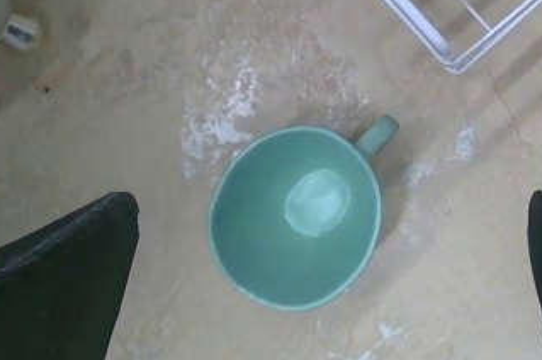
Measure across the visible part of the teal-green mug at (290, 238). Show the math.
True span: about 9.3 cm
Opposite edges: (278, 308), (311, 127)
Span in the image = sqrt((311 - 278)^2 + (308 - 127)^2) = 184 px
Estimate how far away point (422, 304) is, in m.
0.382
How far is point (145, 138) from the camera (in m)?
0.413
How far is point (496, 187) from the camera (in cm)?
37.5
